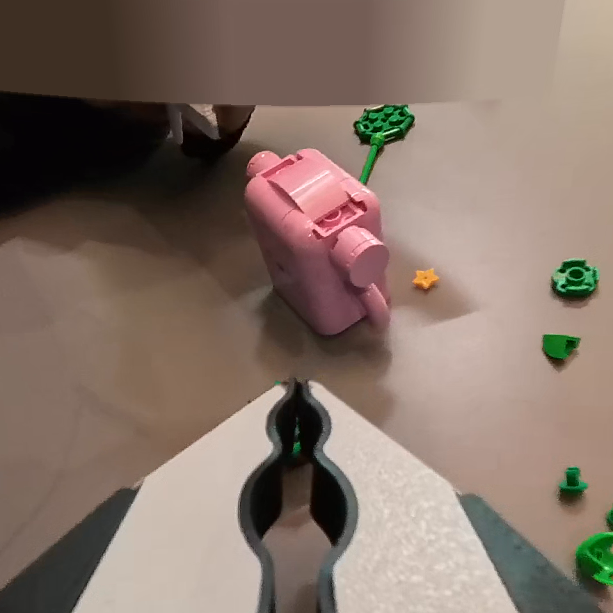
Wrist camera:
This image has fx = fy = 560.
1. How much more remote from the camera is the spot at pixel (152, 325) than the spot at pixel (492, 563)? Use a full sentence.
How much farther the spot at pixel (152, 325) is than the spot at pixel (492, 563) from the camera: 0.175 m.
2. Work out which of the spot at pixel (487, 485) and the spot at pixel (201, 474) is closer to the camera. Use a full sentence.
Comparing how far the spot at pixel (487, 485) and the spot at pixel (201, 474) are from the camera, the nearer is the spot at pixel (201, 474).
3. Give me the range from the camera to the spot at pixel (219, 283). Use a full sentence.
Along the camera's viewing axis, the spot at pixel (219, 283) is 0.259 m out.
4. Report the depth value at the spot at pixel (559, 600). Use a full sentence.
The scene depth at the spot at pixel (559, 600) is 0.069 m.
